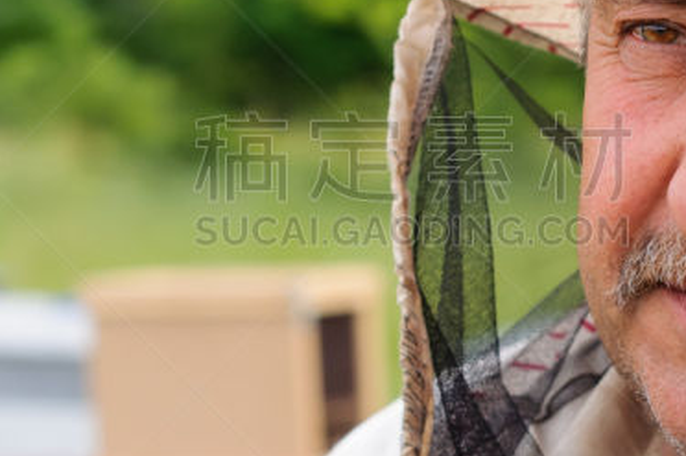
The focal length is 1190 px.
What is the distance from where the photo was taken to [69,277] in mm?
10387

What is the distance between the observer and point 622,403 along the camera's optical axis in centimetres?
125

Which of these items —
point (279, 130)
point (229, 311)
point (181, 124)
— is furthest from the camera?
point (181, 124)

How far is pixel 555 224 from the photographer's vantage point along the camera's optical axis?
51.1 inches

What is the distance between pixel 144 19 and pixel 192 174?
2035 millimetres

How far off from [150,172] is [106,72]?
1439 mm

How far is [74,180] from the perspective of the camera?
1244 cm

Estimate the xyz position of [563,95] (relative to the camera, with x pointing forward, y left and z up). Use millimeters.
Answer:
(2110, -397, 239)

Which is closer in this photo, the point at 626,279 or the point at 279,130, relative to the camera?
the point at 626,279

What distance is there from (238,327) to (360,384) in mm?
552

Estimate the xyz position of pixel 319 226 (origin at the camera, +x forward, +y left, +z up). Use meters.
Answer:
(10.29, 0.20, 0.02)

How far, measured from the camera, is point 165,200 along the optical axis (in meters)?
12.1

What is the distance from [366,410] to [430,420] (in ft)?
8.01

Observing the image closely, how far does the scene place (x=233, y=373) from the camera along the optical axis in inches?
126

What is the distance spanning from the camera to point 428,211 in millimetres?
1163

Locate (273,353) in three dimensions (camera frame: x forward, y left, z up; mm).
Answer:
(3185, 182, -333)

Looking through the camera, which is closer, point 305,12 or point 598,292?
point 598,292

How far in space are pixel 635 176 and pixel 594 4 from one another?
0.69ft

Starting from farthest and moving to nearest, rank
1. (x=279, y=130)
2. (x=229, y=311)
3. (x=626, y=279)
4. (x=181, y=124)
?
(x=181, y=124) → (x=279, y=130) → (x=229, y=311) → (x=626, y=279)

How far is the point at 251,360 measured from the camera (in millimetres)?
3187

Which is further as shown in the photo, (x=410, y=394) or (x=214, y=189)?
(x=214, y=189)

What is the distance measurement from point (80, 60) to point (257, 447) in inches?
448

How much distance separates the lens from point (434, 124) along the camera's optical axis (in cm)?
118
